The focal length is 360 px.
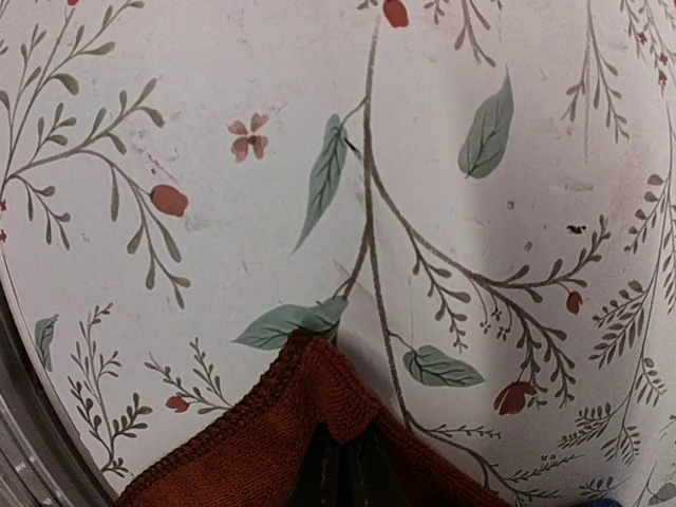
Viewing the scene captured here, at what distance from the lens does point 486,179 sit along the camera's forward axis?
77 mm

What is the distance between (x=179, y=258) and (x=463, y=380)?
0.081 m

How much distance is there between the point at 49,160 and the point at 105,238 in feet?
0.105

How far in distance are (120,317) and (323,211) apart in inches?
2.60

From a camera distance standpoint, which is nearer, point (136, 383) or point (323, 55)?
point (323, 55)

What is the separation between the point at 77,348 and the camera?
0.093m

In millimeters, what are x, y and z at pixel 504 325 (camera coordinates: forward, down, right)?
(85, 19, 42)

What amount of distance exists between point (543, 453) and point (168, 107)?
0.500 feet

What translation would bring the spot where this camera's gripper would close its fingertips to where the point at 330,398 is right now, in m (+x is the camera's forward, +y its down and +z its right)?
(-0.010, -0.016, -0.004)

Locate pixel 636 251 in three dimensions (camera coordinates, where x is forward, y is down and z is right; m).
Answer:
(0.079, 0.000, 0.085)

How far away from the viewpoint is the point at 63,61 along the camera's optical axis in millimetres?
73

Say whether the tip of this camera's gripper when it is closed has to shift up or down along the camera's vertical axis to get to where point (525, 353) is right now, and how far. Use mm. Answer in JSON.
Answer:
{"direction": "up", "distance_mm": 25}

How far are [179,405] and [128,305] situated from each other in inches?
1.33

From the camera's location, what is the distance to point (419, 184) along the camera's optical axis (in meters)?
0.078

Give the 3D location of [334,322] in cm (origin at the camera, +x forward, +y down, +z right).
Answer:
(8.6, 1.7, -0.1)

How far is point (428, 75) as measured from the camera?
0.072m

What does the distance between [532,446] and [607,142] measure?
0.095 meters

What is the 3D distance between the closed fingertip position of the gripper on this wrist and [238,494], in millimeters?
43

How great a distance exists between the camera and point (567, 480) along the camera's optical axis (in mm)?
98

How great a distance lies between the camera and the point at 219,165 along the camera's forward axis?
7.9cm

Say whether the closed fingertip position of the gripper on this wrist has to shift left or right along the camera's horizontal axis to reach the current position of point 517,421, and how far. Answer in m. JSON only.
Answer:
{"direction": "right", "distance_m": 0.052}

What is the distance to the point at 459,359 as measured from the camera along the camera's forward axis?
87 mm

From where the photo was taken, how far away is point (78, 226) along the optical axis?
8.4cm

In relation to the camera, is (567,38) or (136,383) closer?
(567,38)
